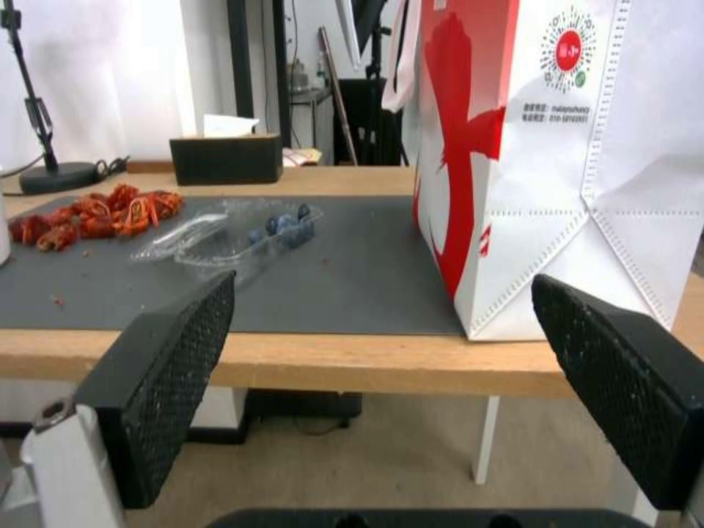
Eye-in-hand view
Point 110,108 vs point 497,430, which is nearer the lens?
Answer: Point 110,108
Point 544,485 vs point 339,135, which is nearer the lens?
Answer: Point 544,485
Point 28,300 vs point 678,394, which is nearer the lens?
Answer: Point 678,394
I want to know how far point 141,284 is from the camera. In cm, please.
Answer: 43.3 cm
